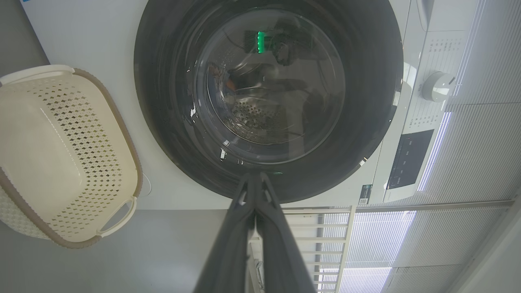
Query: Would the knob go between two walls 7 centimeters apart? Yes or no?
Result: Yes
